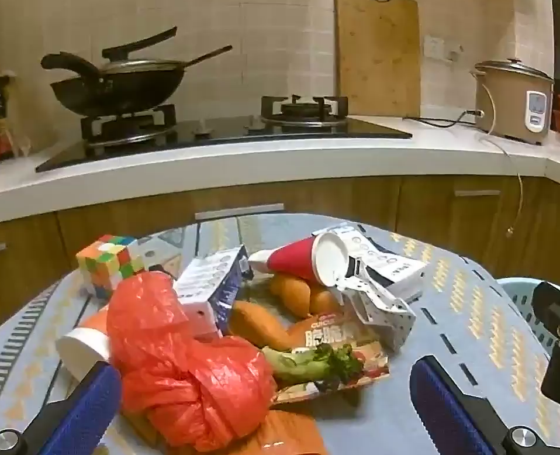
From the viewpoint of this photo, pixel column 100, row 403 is 88 millimetres away.
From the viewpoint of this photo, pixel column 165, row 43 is 938 millimetres away.
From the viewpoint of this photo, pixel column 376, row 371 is 220 millimetres away.
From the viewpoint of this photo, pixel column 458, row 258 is 455 millimetres away.
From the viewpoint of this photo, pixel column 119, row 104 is 654 millimetres away.
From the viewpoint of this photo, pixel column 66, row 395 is 247 millimetres away.
